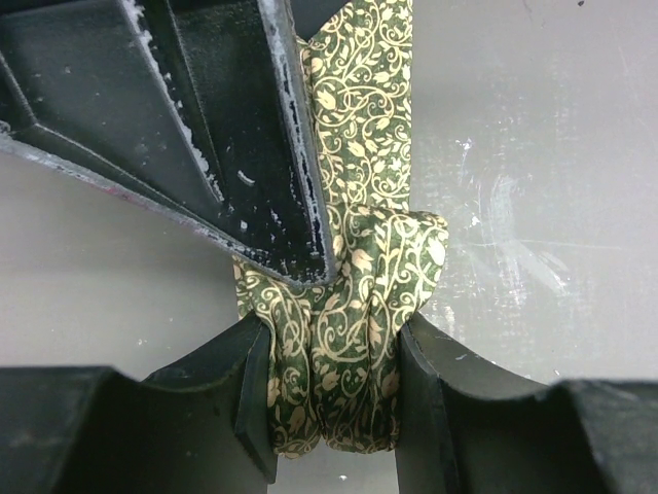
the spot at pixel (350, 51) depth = 15.0 cm
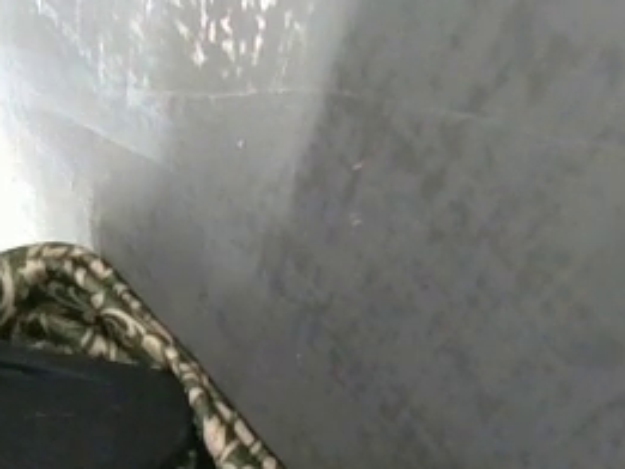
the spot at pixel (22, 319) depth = 14.3 cm
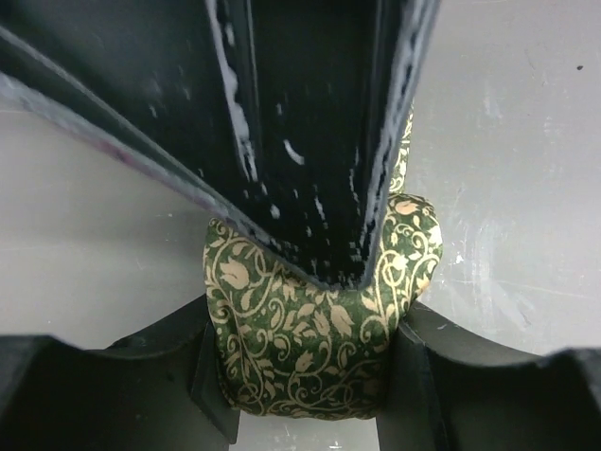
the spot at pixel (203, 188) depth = 6.1 cm
